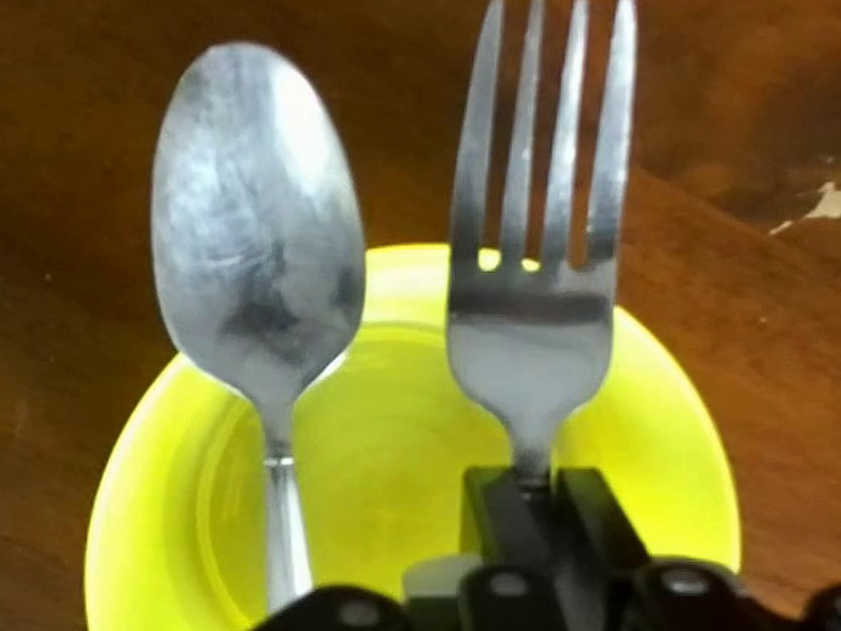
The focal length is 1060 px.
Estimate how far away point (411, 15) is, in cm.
22.0
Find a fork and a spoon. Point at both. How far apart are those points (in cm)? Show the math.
Fork: pixel (530, 332), depth ≈ 17.6 cm
Spoon: pixel (254, 214), depth ≈ 15.8 cm
Offset across the image ≈ 4.7 cm
Depth offset = 17.6 − 15.8 = 1.8 cm
Distance = √(offset across the image² + depth offset²) = √(4.7² + 1.8²) = 5.0 cm
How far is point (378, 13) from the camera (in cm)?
21.9
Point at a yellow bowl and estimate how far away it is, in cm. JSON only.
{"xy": [394, 431], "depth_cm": 23.7}
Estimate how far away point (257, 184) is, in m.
0.157
